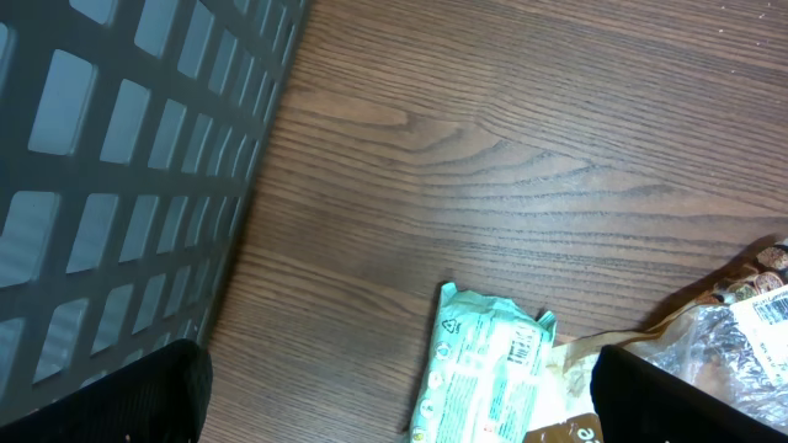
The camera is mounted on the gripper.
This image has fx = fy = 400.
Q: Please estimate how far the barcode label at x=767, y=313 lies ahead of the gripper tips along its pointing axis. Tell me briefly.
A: About 4.6 inches along the axis.
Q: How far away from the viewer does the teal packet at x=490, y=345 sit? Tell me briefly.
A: Approximately 10.1 inches.
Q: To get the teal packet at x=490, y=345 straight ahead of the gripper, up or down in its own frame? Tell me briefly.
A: It's down in the gripper's frame.
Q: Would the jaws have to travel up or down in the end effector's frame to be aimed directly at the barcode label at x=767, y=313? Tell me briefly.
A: You'd move down.
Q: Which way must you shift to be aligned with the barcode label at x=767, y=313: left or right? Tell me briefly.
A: Going by the photo, right.
